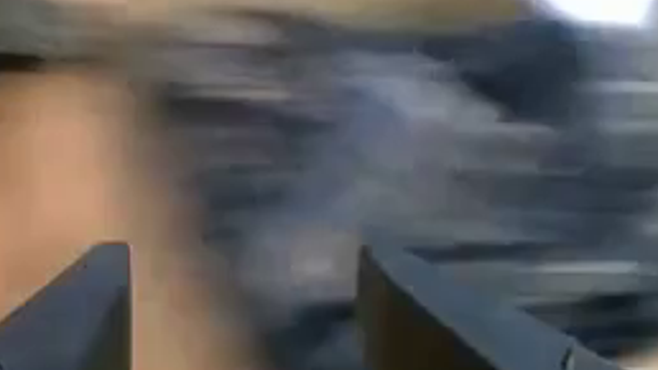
depth at the surface at (322,3): 47.8 centimetres
depth at the surface at (567,123): 42.5 centimetres
depth at the surface at (478,179): 39.4 centimetres
depth at the surface at (182,49): 43.2 centimetres
depth at the surface at (478,320): 8.6 centimetres
